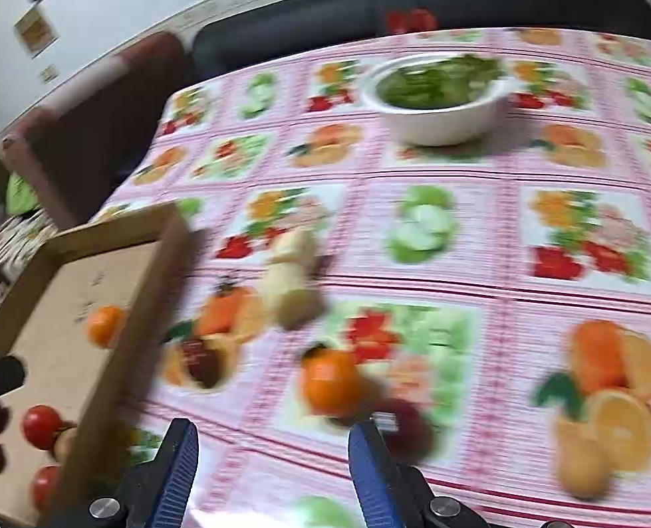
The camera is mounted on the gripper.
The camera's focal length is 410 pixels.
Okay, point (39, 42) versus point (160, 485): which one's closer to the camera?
point (160, 485)
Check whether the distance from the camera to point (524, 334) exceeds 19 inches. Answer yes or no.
no
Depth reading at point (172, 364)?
roughly 10.2 inches
